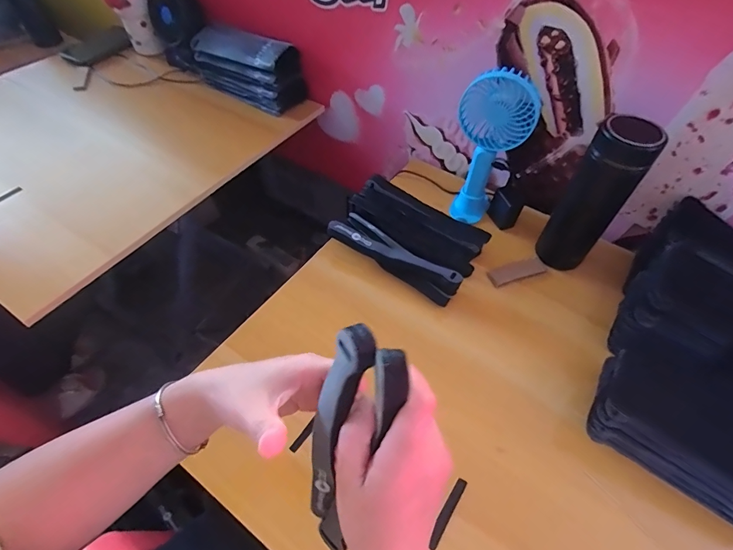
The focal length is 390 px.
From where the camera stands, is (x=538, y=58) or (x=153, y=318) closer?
(x=538, y=58)

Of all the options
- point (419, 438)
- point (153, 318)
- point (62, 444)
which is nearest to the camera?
point (419, 438)

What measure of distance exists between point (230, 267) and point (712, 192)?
1147mm

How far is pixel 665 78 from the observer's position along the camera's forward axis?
1.573 feet

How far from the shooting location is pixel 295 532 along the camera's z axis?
0.424 m

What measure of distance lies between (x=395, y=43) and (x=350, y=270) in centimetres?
39.1

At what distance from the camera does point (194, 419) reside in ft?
0.963

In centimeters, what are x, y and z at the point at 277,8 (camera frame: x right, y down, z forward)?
(-21.6, -64.4, 93.4)

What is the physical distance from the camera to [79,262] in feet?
2.262

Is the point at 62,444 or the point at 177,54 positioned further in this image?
the point at 177,54

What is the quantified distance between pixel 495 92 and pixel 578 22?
0.423 ft

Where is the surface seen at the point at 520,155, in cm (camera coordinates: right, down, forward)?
(25.5, -19.9, 64.2)

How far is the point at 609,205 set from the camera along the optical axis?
0.498 m

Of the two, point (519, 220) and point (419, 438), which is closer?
point (419, 438)

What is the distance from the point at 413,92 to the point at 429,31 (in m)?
0.097

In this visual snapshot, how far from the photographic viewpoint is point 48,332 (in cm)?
76.7

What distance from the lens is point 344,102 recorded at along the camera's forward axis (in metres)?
0.779

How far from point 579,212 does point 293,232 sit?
923 millimetres

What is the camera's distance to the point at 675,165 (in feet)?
1.725

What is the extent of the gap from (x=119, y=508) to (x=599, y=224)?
60.9cm

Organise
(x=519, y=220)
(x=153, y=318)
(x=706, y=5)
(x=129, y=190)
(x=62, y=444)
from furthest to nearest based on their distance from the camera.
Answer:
(x=153, y=318) → (x=129, y=190) → (x=519, y=220) → (x=706, y=5) → (x=62, y=444)

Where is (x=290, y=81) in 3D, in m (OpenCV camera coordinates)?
(-0.146, -0.374, 0.744)

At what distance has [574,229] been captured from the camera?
531 millimetres
